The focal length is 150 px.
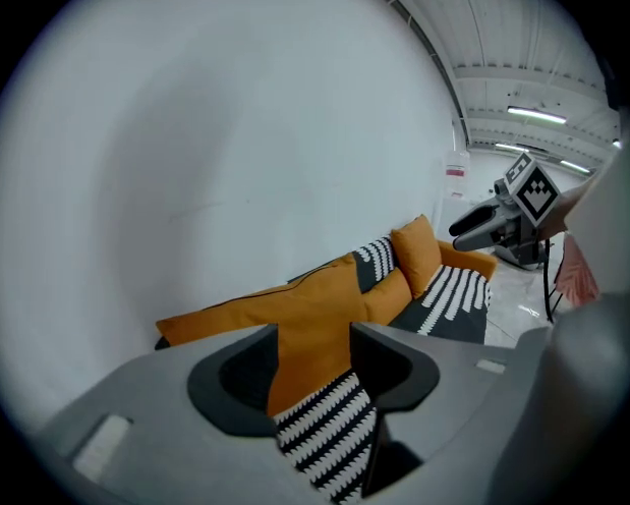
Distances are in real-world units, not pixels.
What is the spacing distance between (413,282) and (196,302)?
0.929 meters

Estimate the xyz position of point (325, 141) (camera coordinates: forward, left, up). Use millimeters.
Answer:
(452, -35, 379)

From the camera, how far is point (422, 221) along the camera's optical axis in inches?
35.43

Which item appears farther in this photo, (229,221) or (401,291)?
(401,291)

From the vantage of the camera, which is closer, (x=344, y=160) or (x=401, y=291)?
(x=344, y=160)

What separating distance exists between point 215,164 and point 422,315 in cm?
97.8

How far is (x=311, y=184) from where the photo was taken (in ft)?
1.569

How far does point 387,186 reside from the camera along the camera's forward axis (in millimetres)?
738

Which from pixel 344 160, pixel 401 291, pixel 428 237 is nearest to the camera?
pixel 344 160

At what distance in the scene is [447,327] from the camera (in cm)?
53.5

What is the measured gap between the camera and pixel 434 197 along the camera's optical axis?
129.9 centimetres

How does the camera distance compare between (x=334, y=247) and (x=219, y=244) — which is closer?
(x=219, y=244)

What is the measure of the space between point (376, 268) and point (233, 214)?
0.644m

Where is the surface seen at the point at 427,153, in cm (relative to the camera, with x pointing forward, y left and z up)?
(98.7, -95.9, 83.9)

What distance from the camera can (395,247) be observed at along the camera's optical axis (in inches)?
30.17

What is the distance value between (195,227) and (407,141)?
3.848ft

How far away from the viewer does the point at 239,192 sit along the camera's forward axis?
1.166 ft

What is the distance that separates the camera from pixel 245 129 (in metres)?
0.304

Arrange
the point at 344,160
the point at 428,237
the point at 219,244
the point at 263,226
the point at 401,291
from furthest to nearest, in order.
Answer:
the point at 428,237
the point at 401,291
the point at 344,160
the point at 263,226
the point at 219,244

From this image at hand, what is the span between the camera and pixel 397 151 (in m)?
0.714

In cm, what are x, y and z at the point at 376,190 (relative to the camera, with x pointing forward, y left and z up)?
(68.9, -29.8, 30.0)

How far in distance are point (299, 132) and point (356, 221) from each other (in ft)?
1.382

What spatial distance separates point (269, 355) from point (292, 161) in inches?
18.63
